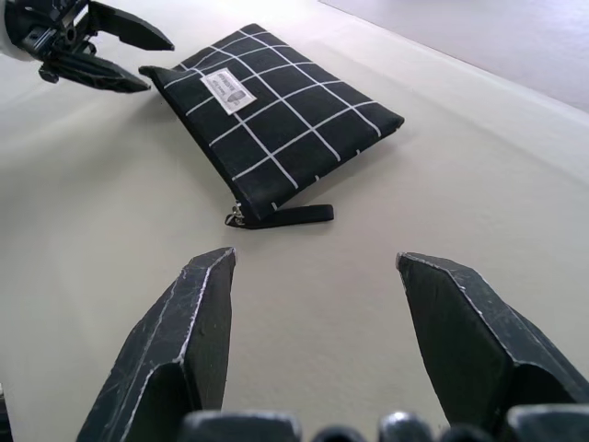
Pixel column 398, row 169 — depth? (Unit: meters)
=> 0.231 m.
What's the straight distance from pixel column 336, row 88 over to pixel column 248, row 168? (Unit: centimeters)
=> 9.6 cm.
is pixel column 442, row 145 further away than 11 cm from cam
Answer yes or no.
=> Yes.
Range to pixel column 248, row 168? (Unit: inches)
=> 9.2 in.
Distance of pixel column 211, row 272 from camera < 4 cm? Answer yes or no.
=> No.
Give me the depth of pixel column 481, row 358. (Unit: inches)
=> 2.5 in.
